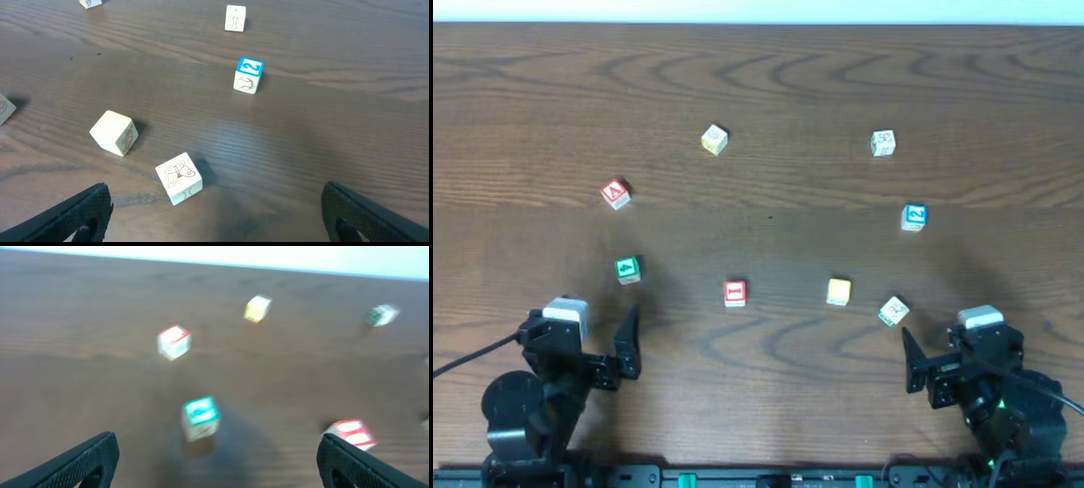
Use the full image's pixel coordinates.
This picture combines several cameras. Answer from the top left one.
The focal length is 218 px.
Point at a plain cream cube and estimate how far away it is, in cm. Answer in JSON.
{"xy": [114, 132], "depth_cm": 20.1}
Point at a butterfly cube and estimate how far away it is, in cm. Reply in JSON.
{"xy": [179, 177], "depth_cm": 18.1}
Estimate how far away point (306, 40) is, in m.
0.347
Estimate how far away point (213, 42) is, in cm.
33.6
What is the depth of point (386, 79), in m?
0.299
